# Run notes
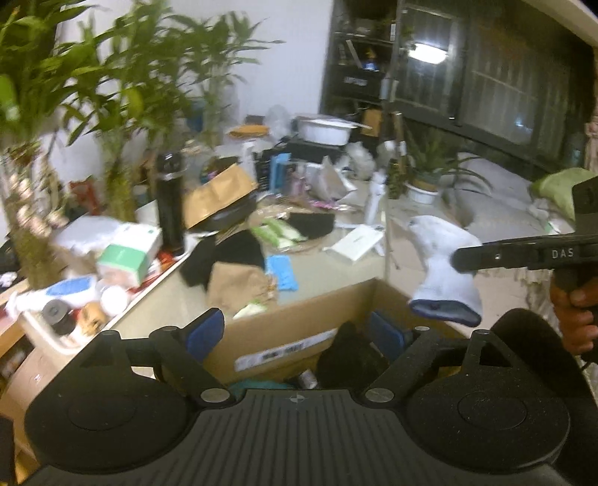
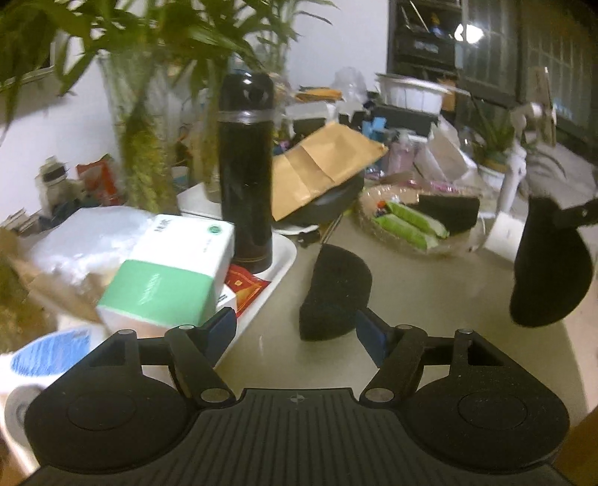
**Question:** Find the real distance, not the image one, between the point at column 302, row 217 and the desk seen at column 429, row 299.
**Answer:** 217mm

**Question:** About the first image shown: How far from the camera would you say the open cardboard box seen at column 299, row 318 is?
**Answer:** 287mm

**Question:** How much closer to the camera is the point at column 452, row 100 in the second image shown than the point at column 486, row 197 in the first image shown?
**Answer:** 498mm

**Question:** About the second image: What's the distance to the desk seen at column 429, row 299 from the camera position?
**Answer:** 323mm

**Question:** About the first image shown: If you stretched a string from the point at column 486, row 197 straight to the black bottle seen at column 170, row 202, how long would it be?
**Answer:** 1874mm

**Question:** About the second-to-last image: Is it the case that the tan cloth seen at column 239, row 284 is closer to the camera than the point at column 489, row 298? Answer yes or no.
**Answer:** yes

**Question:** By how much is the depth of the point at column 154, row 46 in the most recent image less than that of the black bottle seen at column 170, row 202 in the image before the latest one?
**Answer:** 319mm

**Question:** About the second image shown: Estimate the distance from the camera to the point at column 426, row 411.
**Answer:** 50mm

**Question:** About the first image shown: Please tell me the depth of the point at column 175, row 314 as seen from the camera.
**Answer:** 457mm

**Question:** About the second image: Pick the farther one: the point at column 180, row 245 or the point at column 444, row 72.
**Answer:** the point at column 444, row 72

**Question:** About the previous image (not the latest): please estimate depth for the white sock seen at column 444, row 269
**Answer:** 199mm

